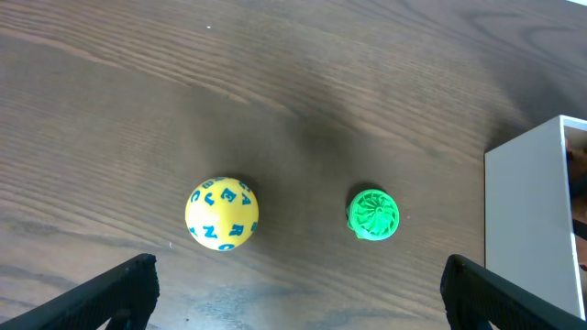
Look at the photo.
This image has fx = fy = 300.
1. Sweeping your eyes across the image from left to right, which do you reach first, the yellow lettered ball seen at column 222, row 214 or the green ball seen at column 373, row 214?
the yellow lettered ball
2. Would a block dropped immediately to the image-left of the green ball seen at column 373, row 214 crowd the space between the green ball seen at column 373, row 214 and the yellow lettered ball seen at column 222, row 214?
yes
